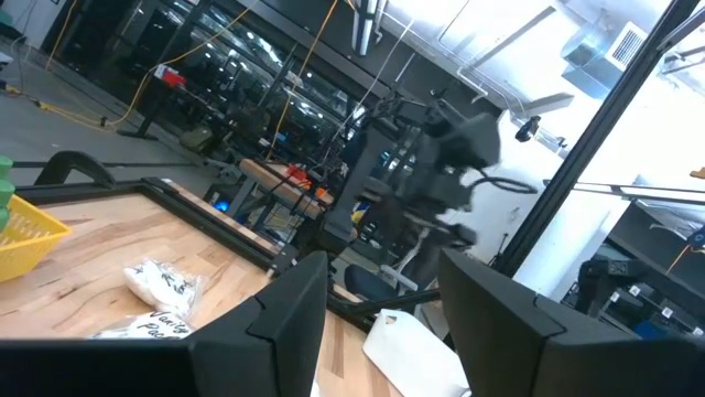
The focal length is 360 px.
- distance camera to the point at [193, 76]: 13.5 feet
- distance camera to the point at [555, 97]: 12.7 feet
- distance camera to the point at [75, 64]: 13.3 feet
